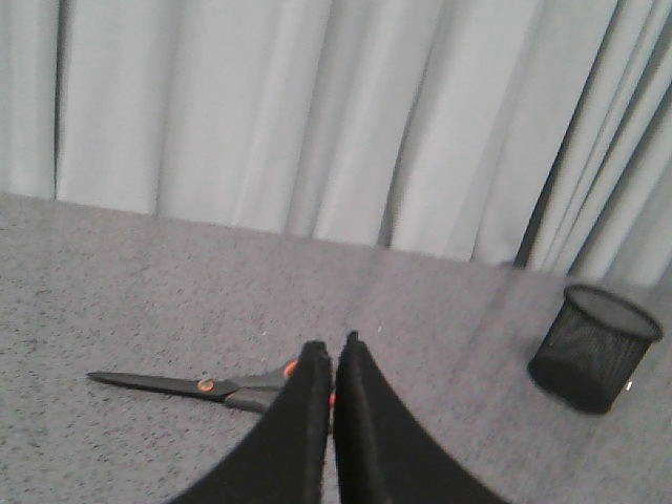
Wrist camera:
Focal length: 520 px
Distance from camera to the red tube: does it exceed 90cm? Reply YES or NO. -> I can't spot any red tube.
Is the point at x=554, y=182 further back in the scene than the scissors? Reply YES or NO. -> YES.
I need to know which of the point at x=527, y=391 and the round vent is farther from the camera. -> This photo doesn't show any round vent.
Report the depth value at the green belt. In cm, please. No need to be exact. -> I can't find the green belt in this picture.
